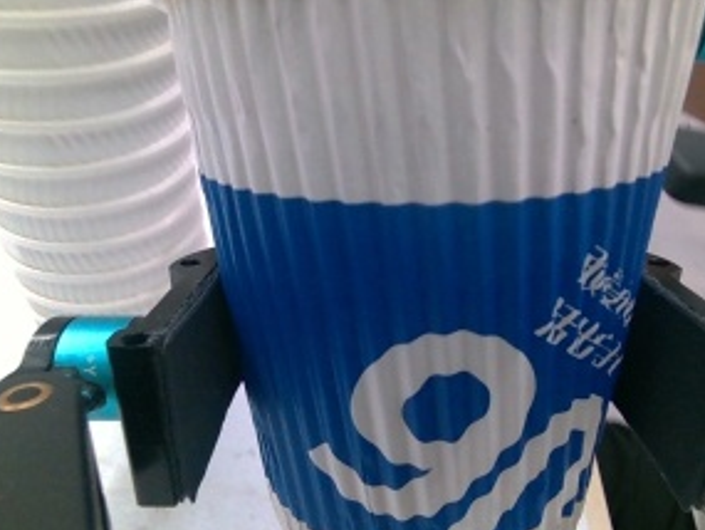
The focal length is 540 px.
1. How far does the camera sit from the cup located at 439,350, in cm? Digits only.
6
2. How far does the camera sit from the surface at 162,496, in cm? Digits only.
8
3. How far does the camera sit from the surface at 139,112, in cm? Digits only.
17
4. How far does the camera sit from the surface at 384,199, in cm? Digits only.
6
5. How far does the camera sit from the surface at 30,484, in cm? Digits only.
5
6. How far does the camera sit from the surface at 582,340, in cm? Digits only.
7
